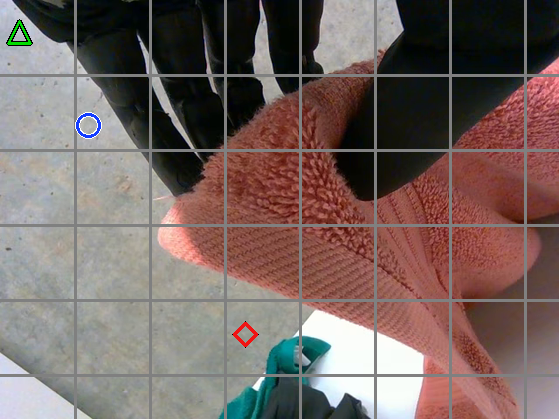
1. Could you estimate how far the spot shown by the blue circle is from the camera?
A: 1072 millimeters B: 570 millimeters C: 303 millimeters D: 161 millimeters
B: 570 millimeters
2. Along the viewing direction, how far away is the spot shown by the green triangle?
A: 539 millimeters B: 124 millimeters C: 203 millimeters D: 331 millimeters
A: 539 millimeters
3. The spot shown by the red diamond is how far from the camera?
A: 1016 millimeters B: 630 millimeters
B: 630 millimeters
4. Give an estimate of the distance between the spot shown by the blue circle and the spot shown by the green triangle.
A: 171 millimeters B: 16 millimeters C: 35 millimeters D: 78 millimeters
A: 171 millimeters
